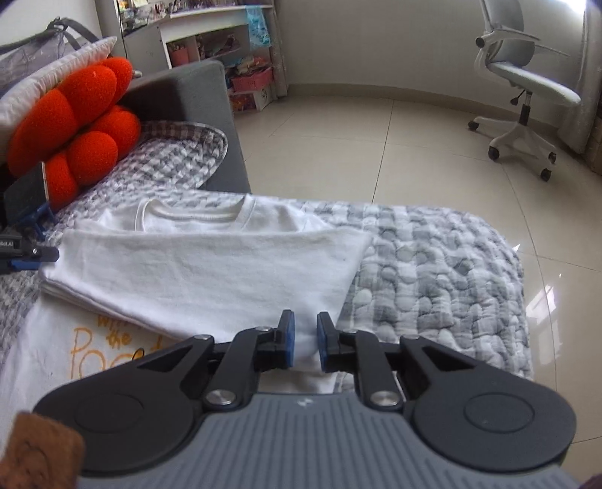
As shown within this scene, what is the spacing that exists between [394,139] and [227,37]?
129.6 centimetres

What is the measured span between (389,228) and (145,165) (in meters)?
0.478

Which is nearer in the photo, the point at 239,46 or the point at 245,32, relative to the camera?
the point at 245,32

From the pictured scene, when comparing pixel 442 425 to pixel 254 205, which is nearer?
pixel 442 425

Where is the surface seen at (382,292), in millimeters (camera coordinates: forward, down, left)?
(208, 33, -61)

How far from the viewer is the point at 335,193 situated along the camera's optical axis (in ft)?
3.283

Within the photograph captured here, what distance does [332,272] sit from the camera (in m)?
0.202

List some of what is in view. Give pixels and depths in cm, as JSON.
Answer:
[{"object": "folded white T-shirt", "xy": [211, 271], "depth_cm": 22.7}]

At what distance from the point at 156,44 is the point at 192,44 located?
53.7 centimetres

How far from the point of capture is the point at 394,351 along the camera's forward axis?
3.30 inches

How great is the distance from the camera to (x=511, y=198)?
34.85 inches

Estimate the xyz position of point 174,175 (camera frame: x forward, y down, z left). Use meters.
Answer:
(0.501, -0.148, 0.254)

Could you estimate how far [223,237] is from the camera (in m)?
0.246

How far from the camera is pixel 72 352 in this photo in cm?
18.7

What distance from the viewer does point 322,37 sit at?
1.503m

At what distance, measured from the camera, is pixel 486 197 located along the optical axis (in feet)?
2.963

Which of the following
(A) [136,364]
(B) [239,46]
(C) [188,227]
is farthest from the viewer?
(B) [239,46]

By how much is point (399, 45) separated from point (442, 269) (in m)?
1.859
